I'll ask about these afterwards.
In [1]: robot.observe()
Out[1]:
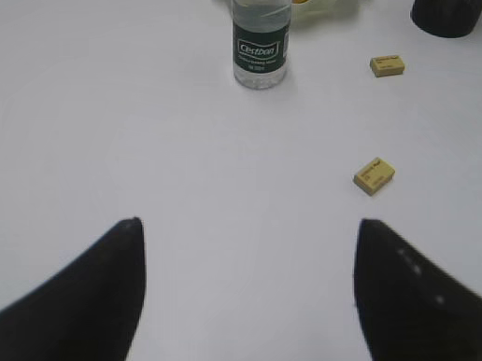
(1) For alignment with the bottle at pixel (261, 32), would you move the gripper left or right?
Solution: Right.
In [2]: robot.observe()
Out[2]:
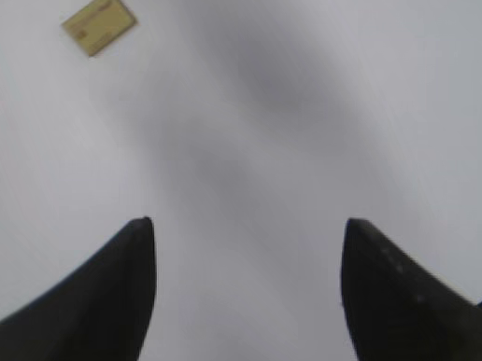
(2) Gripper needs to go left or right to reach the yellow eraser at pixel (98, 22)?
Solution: Left.
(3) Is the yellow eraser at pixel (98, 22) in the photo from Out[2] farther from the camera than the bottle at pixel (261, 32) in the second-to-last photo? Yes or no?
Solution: No.
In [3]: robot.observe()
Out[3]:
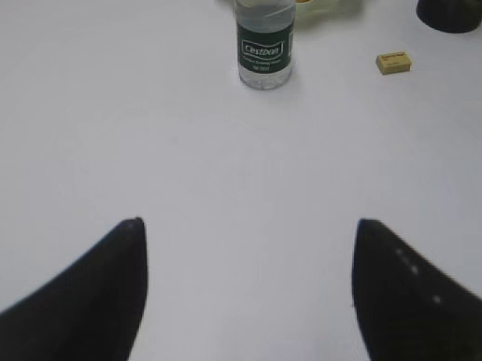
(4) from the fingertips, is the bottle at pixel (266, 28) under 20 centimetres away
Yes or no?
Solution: No.
